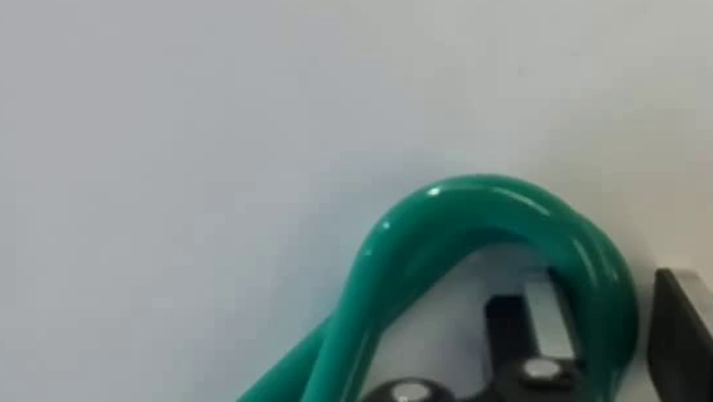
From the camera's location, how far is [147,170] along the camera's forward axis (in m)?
0.174

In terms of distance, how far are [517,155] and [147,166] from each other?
70 millimetres

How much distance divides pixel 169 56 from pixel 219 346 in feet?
0.183

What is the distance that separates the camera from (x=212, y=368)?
176 mm

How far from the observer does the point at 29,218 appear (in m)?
0.177

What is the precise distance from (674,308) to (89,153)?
112 millimetres

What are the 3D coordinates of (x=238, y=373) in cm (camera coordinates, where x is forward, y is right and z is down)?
(17.6, -2.2, 3.4)

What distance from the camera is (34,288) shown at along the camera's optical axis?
17.8cm

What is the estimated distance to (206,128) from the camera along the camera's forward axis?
17.3cm

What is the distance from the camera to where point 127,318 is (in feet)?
0.580

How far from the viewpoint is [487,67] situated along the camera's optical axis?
167mm

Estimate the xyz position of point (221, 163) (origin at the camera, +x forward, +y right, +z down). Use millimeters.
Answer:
(173, -25, -7)

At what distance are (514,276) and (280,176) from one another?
0.049m

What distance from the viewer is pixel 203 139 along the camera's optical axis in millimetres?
173

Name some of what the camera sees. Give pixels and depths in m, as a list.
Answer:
- white rectangular counter (0, 81): 0.176 m
